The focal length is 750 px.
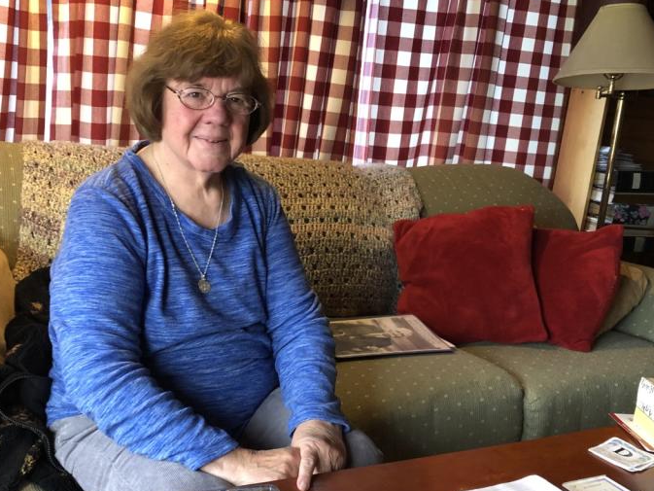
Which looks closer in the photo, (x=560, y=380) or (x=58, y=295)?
(x=58, y=295)

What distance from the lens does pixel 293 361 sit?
1.40 metres

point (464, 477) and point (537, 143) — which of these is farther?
point (537, 143)

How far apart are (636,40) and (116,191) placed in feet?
5.95

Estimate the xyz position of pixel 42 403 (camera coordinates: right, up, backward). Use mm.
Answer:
(-509, -282, -1328)

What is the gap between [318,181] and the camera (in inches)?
85.8

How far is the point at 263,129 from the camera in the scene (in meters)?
1.49

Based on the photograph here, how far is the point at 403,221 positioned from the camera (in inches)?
87.6

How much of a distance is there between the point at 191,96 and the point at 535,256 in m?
1.26

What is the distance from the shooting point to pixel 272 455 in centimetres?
116

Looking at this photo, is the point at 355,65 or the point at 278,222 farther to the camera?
the point at 355,65

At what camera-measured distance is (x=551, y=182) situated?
3.09m

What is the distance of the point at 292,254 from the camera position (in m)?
1.49

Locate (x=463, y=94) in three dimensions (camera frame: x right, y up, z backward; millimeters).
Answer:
(515, 570, -2842)

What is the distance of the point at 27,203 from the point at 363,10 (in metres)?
1.40

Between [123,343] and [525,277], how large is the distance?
4.18 ft

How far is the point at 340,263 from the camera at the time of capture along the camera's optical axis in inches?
85.0

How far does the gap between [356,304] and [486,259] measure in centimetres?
40

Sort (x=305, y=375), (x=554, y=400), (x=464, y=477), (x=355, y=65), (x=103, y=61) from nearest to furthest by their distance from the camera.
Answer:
(x=464, y=477)
(x=305, y=375)
(x=554, y=400)
(x=103, y=61)
(x=355, y=65)

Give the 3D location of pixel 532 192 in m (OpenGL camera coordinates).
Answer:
(0.70, 0.18, -2.58)

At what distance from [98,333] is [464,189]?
154 cm

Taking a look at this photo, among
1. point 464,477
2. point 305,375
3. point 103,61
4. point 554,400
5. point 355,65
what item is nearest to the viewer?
point 464,477

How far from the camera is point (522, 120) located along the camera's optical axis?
296 cm
